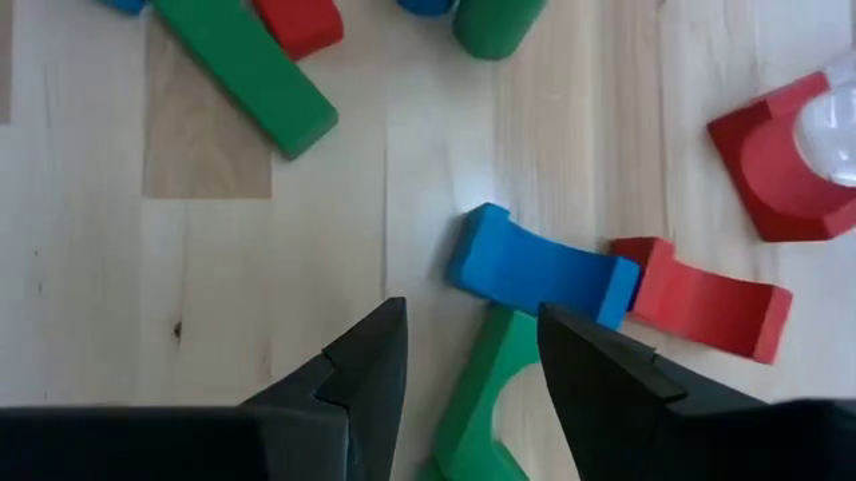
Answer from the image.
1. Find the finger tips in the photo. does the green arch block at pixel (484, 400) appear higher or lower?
Lower.
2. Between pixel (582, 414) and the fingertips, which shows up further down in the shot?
Pixel (582, 414).
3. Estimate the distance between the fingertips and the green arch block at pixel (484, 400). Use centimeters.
5.0 cm.
